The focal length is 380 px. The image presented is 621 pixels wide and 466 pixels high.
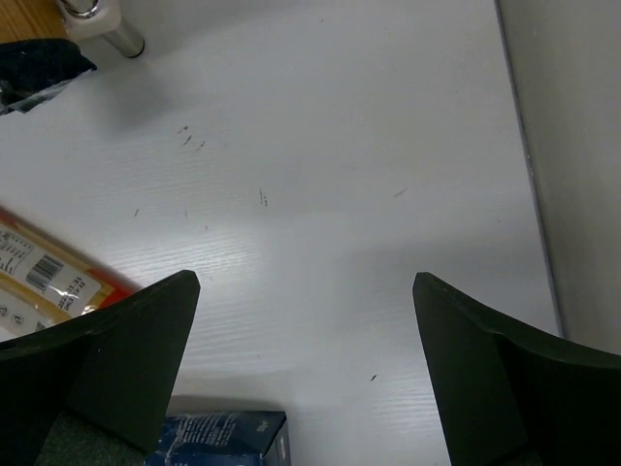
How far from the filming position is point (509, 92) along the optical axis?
33.4 centimetres

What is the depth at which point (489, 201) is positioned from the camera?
0.331m

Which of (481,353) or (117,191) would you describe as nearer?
(481,353)

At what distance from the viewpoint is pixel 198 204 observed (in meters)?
0.344

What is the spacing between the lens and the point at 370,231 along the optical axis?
1.099ft

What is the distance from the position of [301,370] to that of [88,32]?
0.323 m

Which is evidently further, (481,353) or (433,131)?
(433,131)

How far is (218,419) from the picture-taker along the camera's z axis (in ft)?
0.978

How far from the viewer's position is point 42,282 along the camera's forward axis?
31.8 centimetres

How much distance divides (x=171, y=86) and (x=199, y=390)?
0.910 ft

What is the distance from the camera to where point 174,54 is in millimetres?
351

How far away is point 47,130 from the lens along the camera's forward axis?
35.5 cm

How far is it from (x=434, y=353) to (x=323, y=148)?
0.812 ft

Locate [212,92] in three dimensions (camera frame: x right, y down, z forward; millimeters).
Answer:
(-97, -126, 347)

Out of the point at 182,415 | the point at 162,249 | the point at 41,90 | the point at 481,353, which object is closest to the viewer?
the point at 481,353

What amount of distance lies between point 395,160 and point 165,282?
25.4 centimetres

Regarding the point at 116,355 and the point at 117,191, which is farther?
the point at 117,191

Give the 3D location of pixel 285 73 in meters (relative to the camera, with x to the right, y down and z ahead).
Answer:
(-0.030, -0.142, 0.344)

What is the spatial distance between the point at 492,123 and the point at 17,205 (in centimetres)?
44.1

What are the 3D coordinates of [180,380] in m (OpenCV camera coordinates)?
(-0.124, 0.134, 0.338)

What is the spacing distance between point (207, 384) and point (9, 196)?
10.09 inches

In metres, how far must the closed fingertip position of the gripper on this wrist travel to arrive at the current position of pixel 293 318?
0.196

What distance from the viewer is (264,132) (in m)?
0.343

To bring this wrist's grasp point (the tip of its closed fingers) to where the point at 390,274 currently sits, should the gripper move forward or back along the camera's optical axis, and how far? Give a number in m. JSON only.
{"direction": "forward", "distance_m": 0.184}

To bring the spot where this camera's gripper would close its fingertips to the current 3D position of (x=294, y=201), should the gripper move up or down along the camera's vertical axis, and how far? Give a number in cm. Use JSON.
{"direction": "up", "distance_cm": 4.5}

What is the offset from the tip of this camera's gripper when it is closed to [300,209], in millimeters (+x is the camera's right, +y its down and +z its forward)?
(-11, -38, 190)

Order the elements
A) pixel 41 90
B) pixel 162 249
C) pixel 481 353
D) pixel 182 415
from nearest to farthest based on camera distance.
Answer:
pixel 481 353, pixel 41 90, pixel 182 415, pixel 162 249
